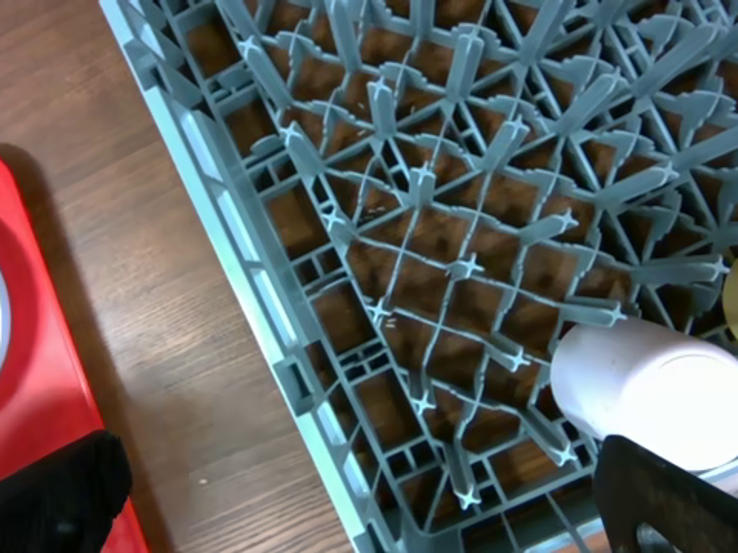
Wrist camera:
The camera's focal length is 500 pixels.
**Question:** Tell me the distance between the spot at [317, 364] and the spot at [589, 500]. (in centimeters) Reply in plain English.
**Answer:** My estimate is 18.9 centimeters.

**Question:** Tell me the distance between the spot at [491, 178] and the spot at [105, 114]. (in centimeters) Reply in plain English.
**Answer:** My estimate is 28.8 centimeters.

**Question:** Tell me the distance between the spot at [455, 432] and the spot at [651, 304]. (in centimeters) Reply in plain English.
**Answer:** My estimate is 14.9 centimeters.

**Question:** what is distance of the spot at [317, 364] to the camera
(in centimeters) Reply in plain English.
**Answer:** 32.8 centimeters or so.

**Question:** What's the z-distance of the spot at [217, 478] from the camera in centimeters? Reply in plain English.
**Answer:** It's about 35.8 centimeters away.

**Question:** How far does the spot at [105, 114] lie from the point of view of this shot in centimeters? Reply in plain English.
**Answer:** 36.8 centimeters.

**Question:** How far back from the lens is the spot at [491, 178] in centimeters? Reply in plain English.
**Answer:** Around 32.9 centimeters.

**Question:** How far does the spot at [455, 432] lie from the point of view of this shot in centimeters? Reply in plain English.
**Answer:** 33.0 centimeters.

